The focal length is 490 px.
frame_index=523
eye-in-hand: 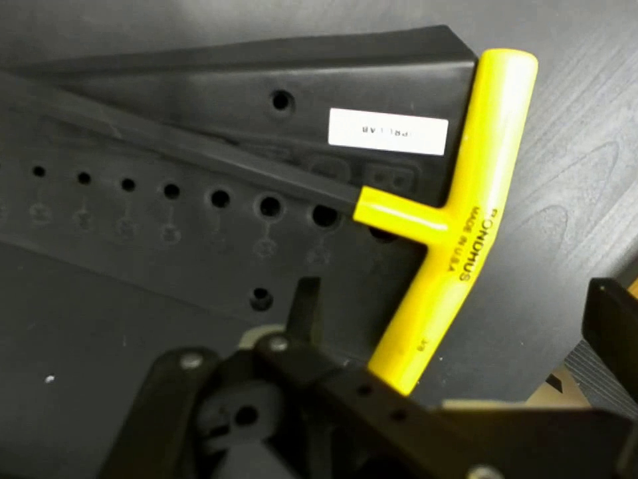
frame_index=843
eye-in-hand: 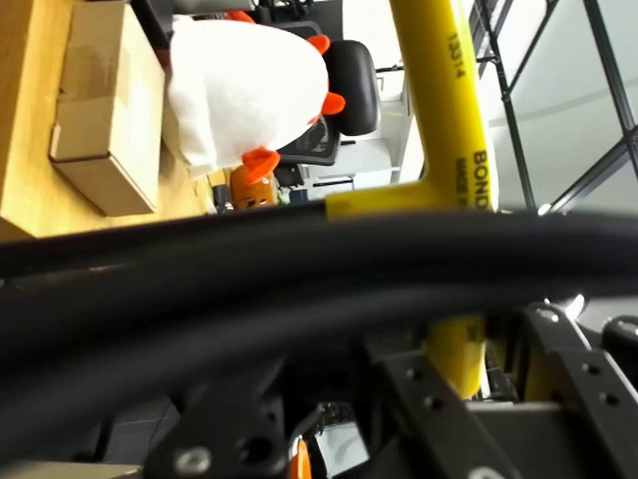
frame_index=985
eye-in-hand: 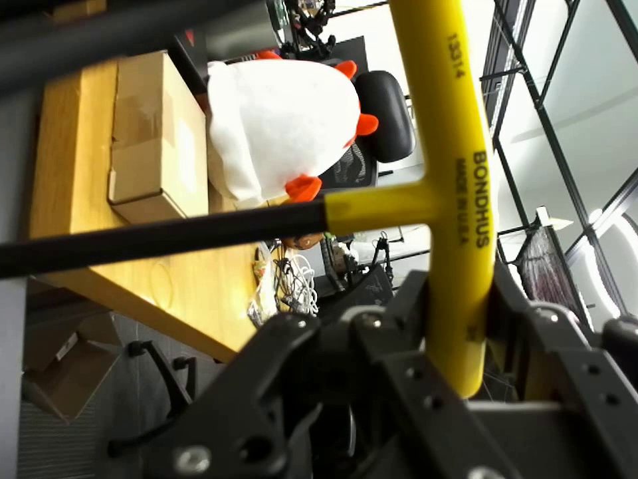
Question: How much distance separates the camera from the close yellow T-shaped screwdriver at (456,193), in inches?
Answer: 4.6 inches

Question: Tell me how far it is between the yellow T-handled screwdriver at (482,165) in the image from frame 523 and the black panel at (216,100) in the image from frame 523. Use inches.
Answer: 3.6 inches

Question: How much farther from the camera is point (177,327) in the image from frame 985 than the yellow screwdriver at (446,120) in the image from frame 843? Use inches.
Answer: 14.6 inches

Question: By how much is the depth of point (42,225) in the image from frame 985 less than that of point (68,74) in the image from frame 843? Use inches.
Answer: 2.6 inches

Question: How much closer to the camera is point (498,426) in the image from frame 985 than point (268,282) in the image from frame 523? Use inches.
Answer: 4.5 inches

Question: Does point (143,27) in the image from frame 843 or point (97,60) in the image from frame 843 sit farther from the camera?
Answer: Point (143,27) in the image from frame 843

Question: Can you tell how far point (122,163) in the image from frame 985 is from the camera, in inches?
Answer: 15.8 inches

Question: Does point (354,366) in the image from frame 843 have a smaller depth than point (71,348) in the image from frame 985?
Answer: Yes

